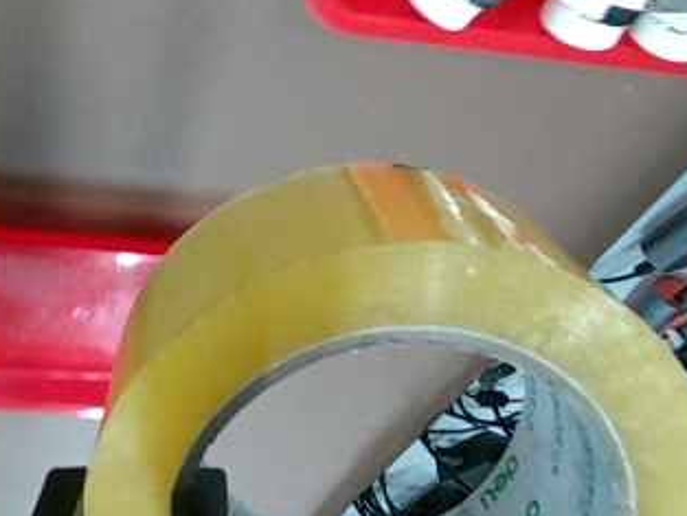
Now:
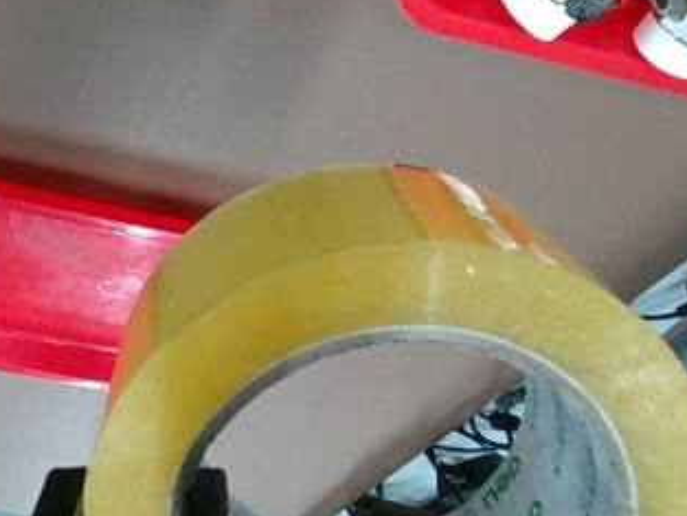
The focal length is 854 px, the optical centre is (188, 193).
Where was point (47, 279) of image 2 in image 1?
[24, 314]
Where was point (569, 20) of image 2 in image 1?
[475, 8]
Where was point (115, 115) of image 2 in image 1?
[63, 147]
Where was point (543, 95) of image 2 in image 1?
[469, 80]
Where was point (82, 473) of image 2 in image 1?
on the gripper
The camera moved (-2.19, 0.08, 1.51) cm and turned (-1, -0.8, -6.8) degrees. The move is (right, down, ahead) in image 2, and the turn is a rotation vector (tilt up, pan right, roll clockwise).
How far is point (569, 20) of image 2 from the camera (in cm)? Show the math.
In image 1: (475, 8)
Lens distortion: small
Corrected for the turn = (475, 8) rotated by (1, 0.8, 6.8) degrees = (510, 28)
Disparity in x = 510 - 569 = -59 px
Pixels from centre = 510 - 188 = 322 px
Depth = (focal length * move right - pixels from centre * move ahead) / disparity = (854 * (-2.19) - 322 * 1.51) / (-59) = (-1870.26 - 486.22) / (-59) = -2356.48 / (-59) = 39.9 cm
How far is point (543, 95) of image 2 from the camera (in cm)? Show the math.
In image 1: (469, 80)
Lens distortion: small
Corrected for the turn = (469, 80) rotated by (1, 0.8, 6.8) degrees = (495, 99)
Disparity in x = 495 - 543 = -48 px
Pixels from centre = 495 - 188 = 307 px
Depth = (focal length * move right - pixels from centre * move ahead) / disparity = (854 * (-2.19) - 307 * 1.51) / (-48) = (-1870.26 - 463.57) / (-48) = -2333.83 / (-48) = 48.6 cm
